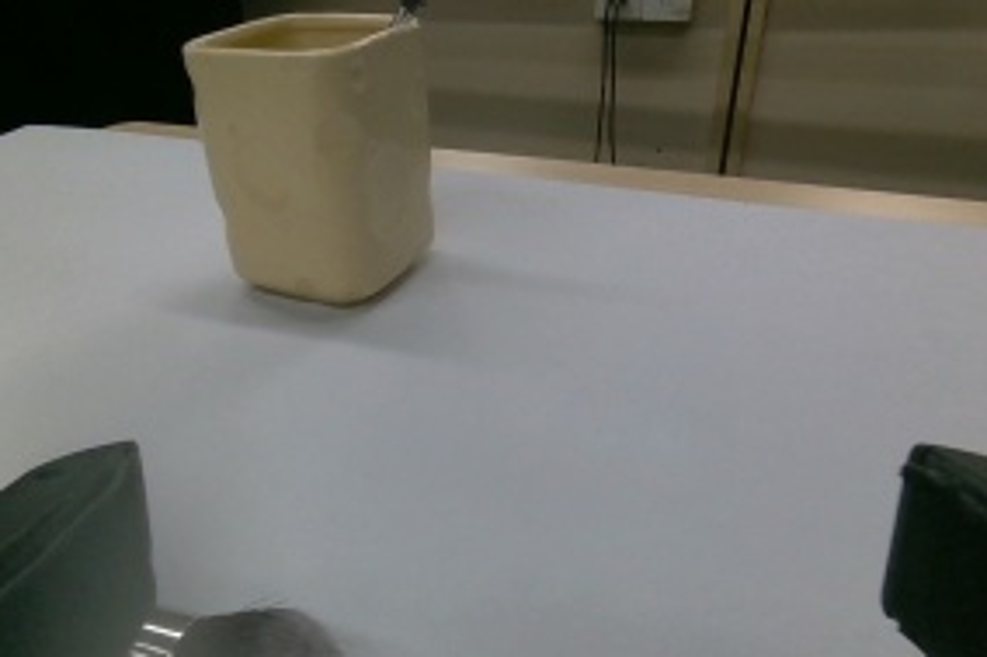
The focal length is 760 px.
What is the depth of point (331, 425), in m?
0.274
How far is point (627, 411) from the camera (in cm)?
27.1
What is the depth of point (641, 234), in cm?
39.2
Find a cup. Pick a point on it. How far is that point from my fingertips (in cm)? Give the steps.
Where the fingertips would meet: at (506, 460), depth ≈ 11.2 cm
Cup: at (307, 78), depth ≈ 28.0 cm
Forward = object depth - fingertip depth = 28.0 - 11.2 = 16.8 cm
Right of the fingertips ≈ -6.1 cm
Down from the fingertips ≈ -13.2 cm
Straight-line distance = √(forward² + right² + down²) = √(16.8² + (-6.1)² + (-13.2)²) = 22.2 cm
